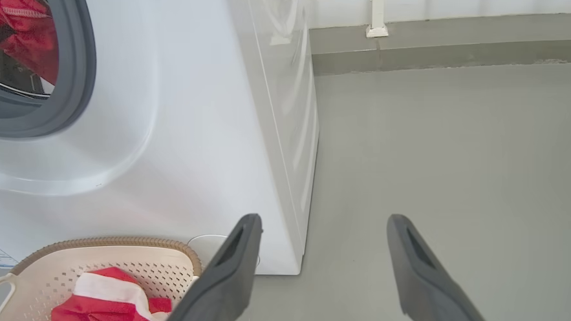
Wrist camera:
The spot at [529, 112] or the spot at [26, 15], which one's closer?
the spot at [26, 15]
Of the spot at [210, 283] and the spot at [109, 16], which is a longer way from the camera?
the spot at [109, 16]
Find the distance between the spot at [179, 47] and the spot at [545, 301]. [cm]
58.0 centimetres
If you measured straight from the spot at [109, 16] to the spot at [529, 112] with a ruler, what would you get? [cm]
91.6 centimetres
